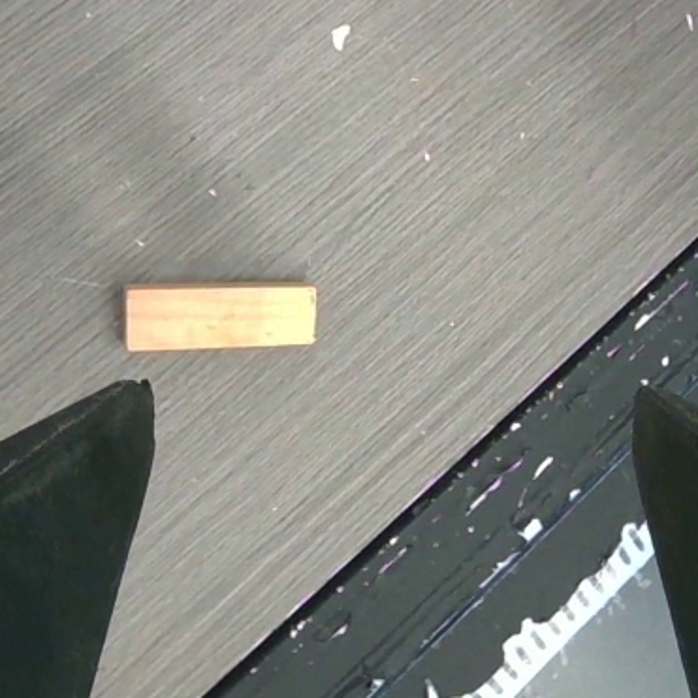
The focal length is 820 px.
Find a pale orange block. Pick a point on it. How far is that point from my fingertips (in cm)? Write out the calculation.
Where the fingertips would meet: at (390, 398), depth: about 14.9 cm
Pale orange block: at (230, 315), depth: about 32.2 cm
Ahead = object depth - fingertip depth = 32.2 - 14.9 = 17.3 cm
Right of the fingertips: about -6.6 cm
Down from the fingertips: about -1.2 cm
Total distance = sqrt(ahead^2 + right^2 + down^2) = sqrt(17.3^2 + (-6.6)^2 + (-1.2)^2) = 18.6 cm
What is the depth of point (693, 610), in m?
0.118
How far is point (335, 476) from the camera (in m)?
0.369
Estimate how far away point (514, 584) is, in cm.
41.9
